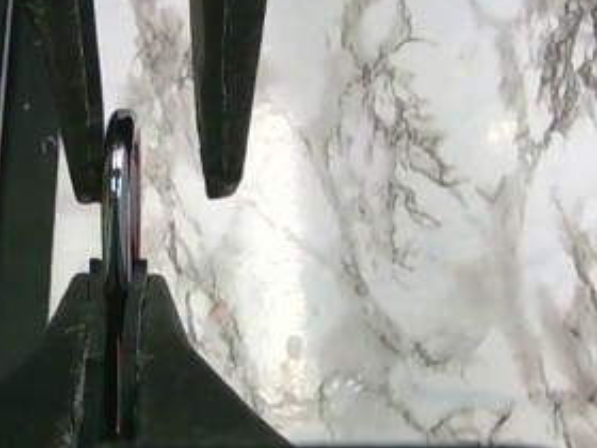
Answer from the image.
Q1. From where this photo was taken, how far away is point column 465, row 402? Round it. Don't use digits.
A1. Forty-seven centimetres.

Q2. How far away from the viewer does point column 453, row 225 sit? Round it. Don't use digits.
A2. Forty-nine centimetres.

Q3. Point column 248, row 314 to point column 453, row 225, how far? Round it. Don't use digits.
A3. Thirteen centimetres.

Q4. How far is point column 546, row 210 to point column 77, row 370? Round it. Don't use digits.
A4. Forty-four centimetres.

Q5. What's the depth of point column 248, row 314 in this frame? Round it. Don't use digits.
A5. Forty-six centimetres.

